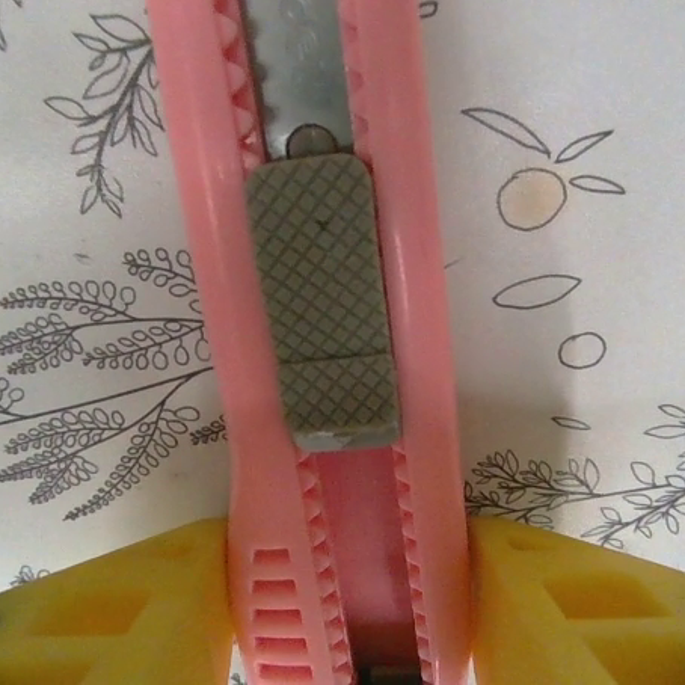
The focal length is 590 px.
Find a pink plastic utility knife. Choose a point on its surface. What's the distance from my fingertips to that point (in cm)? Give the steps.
Where the fingertips would meet: at (349, 546), depth ≈ 9.3 cm
Pink plastic utility knife: at (338, 340), depth ≈ 6.6 cm
Ahead = object depth − fingertip depth = 6.6 − 9.3 = -2.7 cm
Right of the fingertips ≈ -0.2 cm
Down from the fingertips ≈ -3.4 cm
Straight-line distance = √(ahead² + right² + down²) = √((-2.7)² + (-0.2)² + (-3.4)²) = 4.3 cm
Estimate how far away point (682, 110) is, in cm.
7.0
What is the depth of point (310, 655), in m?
0.081
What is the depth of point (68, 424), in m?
0.085
